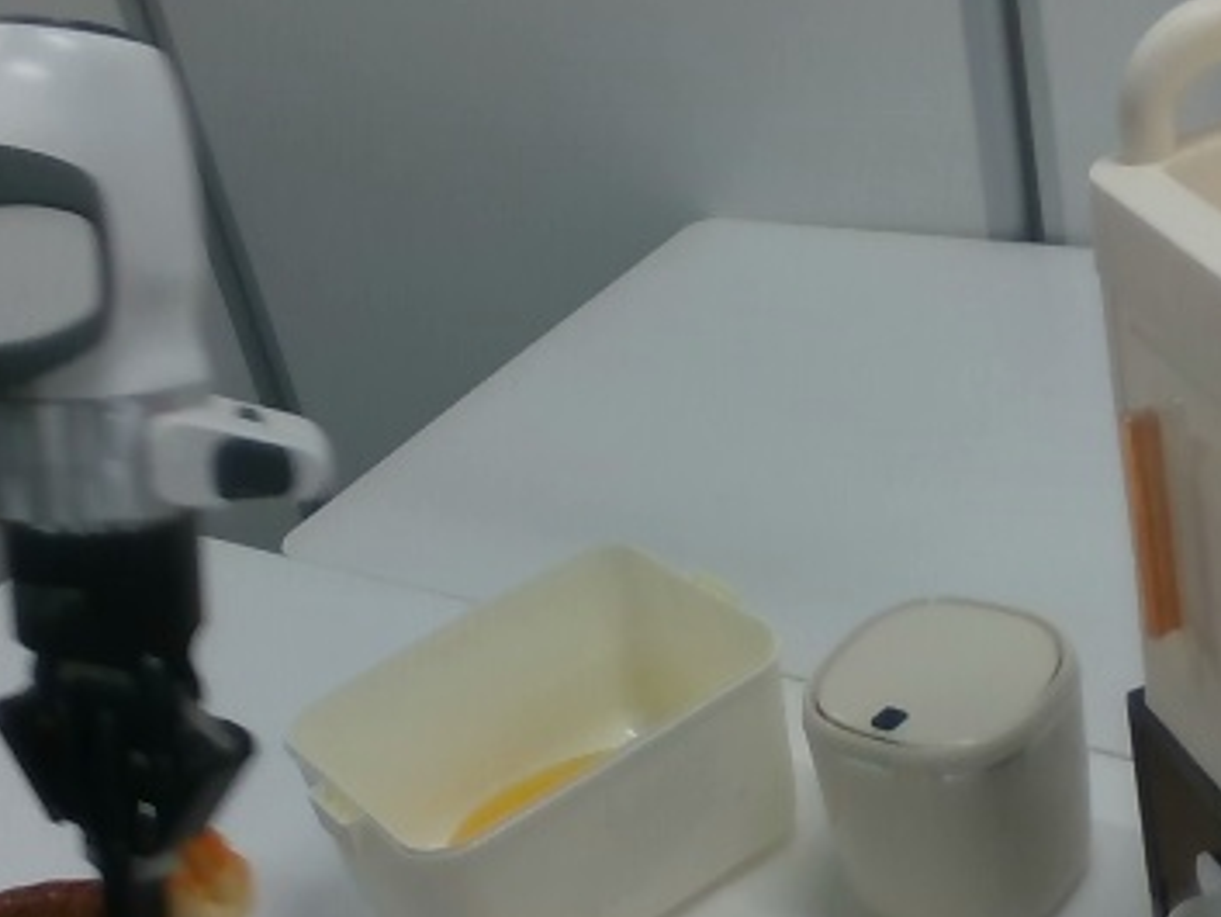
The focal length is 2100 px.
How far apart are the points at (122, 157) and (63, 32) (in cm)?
4.6
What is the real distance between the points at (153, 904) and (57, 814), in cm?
5.5
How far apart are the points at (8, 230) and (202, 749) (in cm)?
21.6
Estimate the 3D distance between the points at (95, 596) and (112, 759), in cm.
7.3
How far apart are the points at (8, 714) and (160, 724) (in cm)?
8.8
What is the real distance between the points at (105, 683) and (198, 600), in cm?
5.0
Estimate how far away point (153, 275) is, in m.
0.767
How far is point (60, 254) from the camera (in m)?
0.712
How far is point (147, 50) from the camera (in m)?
0.758
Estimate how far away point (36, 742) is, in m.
0.864
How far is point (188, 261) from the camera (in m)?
0.783
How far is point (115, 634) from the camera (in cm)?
79.8
